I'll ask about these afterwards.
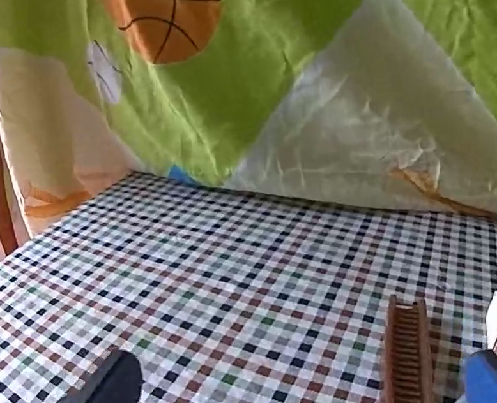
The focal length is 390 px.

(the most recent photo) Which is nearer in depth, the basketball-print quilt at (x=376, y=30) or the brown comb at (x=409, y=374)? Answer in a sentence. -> The brown comb is in front.
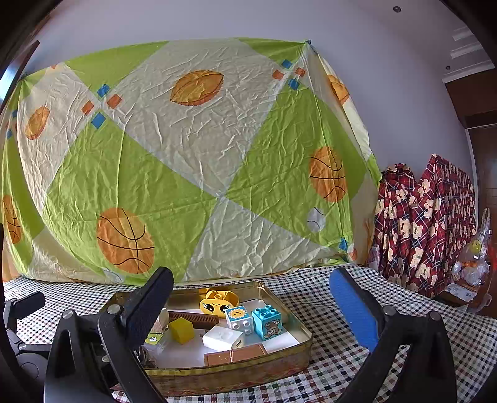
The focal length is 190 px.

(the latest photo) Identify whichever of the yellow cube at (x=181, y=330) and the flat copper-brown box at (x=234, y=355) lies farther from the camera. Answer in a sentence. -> The more distant is the yellow cube.
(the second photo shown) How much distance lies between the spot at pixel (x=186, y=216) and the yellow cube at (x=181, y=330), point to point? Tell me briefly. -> Around 25 centimetres, point to point.
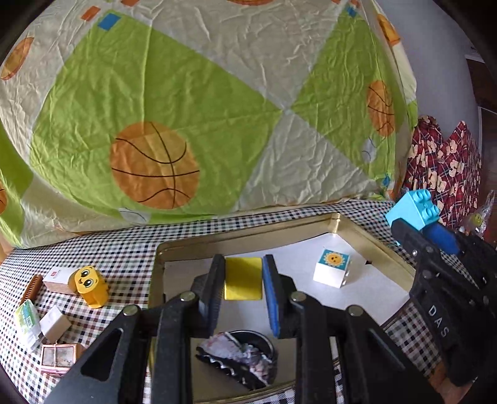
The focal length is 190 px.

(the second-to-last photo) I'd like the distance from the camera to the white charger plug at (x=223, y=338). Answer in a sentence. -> It's roughly 21 centimetres from the lens.
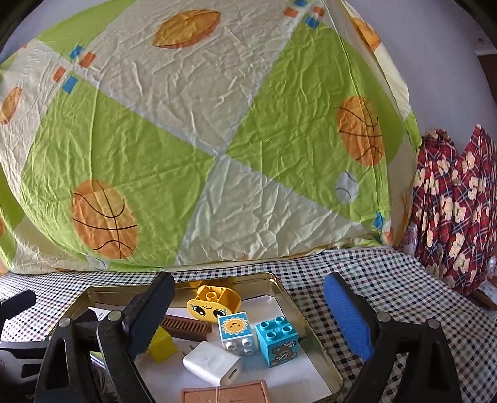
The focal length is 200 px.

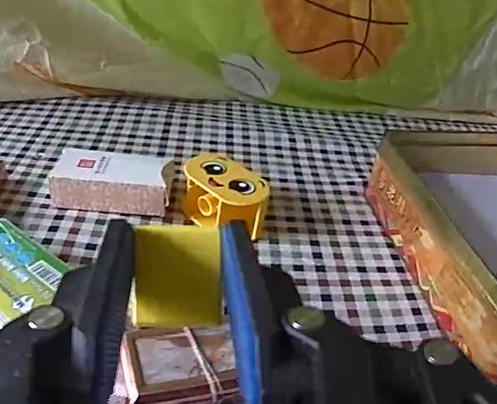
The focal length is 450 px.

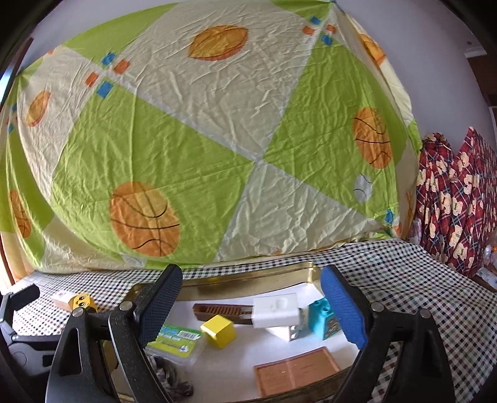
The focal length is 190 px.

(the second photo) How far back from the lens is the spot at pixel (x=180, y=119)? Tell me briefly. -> Close to 40 centimetres.
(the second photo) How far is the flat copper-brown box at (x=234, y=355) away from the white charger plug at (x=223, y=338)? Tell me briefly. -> About 4 centimetres, straight-line.
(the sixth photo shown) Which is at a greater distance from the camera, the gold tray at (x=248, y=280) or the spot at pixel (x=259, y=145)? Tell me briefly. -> Farther: the spot at pixel (x=259, y=145)
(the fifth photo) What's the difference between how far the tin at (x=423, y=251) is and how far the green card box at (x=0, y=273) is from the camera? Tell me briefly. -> Approximately 7 centimetres.
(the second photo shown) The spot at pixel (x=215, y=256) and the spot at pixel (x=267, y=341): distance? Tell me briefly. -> Approximately 25 centimetres.
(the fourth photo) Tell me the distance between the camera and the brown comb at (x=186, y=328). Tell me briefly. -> Around 19 centimetres.
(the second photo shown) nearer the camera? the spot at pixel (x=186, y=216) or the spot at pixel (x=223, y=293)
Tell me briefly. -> The spot at pixel (x=223, y=293), by the look of it.
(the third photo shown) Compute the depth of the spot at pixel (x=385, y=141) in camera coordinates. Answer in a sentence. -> It's about 39 centimetres away.
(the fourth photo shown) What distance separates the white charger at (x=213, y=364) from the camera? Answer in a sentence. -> The depth is 13 centimetres.
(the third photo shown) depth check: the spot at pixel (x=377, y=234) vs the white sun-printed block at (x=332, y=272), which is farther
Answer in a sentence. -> The spot at pixel (x=377, y=234) sits farther back.
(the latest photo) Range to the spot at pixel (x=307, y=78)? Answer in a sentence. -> It's roughly 34 centimetres from the lens.
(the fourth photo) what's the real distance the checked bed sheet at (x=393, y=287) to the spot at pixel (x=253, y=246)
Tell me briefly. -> Close to 27 centimetres.
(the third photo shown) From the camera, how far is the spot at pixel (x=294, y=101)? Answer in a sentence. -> It's 30 centimetres away.
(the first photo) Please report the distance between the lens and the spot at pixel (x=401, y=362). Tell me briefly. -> 17 centimetres.
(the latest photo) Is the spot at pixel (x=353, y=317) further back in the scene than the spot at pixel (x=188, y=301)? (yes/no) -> No
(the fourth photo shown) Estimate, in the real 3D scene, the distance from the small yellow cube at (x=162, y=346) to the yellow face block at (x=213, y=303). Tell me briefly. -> About 8 centimetres, straight-line.
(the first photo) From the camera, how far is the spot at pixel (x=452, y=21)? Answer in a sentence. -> I'd say 24 centimetres.
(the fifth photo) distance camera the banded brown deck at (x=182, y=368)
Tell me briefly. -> Estimated at 19 centimetres.
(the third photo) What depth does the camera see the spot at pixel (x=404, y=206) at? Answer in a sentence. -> The depth is 11 centimetres.
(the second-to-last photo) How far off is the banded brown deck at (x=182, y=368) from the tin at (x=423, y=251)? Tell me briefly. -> 16 centimetres or so.
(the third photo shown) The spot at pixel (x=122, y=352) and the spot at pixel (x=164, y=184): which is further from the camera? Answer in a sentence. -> It's the spot at pixel (x=164, y=184).
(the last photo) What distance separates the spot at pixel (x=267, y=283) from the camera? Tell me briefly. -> Estimated at 29 centimetres.
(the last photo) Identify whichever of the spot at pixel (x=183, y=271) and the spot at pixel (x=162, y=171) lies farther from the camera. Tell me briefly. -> the spot at pixel (x=183, y=271)
